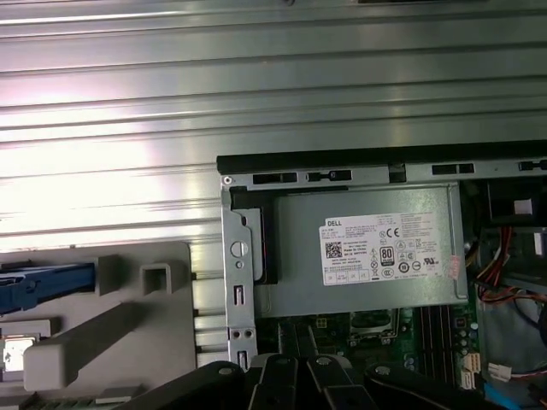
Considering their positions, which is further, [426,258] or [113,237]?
[113,237]

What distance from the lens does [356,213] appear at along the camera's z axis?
0.217m

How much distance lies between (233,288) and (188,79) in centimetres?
27.6

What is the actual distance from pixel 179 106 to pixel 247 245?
243 millimetres

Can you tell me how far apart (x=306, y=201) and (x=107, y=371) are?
300mm

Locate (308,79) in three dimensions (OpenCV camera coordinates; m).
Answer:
(0.039, -0.148, 0.385)

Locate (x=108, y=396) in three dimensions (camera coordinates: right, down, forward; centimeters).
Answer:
(-16.5, 18.7, 33.4)

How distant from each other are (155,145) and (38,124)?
134 millimetres

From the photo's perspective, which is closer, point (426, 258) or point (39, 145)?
point (426, 258)

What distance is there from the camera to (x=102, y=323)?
29.0 centimetres

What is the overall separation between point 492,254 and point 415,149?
21.0 cm

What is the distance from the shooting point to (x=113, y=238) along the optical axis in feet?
1.215

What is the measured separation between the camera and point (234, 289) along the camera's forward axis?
199 mm

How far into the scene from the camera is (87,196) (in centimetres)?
37.2

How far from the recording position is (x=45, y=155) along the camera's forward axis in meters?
0.374

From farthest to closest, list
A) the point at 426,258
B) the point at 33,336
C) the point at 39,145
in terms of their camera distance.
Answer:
the point at 39,145 > the point at 33,336 > the point at 426,258

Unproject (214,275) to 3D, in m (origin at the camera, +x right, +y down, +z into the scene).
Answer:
(-0.064, 0.072, 0.370)

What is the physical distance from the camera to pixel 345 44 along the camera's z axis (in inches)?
15.28

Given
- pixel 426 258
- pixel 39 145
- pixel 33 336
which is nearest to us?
pixel 426 258

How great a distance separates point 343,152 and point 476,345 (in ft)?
0.944

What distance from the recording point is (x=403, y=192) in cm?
21.8

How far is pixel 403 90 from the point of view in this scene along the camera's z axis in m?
0.387

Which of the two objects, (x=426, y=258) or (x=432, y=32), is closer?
(x=426, y=258)
